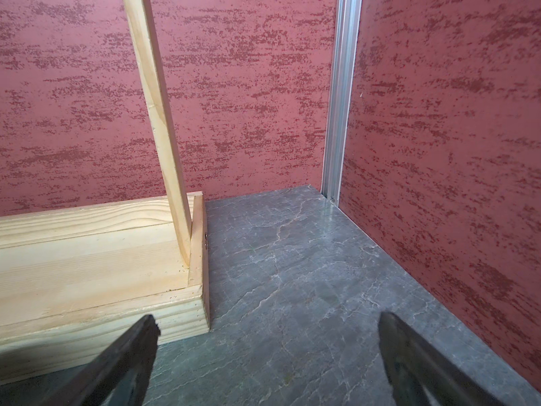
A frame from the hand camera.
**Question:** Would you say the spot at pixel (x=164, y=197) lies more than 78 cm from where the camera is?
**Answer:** No.

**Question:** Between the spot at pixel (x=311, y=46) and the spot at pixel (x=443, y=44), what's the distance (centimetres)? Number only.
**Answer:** 23.0

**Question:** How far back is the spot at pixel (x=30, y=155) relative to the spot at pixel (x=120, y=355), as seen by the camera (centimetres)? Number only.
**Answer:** 31.0

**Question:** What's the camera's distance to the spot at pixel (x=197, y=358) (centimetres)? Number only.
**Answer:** 22.7

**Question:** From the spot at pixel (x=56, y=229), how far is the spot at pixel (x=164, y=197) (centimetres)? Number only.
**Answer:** 17.9

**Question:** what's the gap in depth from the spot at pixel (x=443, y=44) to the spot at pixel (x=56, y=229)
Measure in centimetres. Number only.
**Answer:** 9.5

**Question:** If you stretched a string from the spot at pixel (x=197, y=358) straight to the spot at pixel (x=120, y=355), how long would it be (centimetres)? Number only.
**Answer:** 18.6

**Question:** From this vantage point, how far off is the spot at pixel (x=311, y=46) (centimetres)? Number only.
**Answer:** 43.7

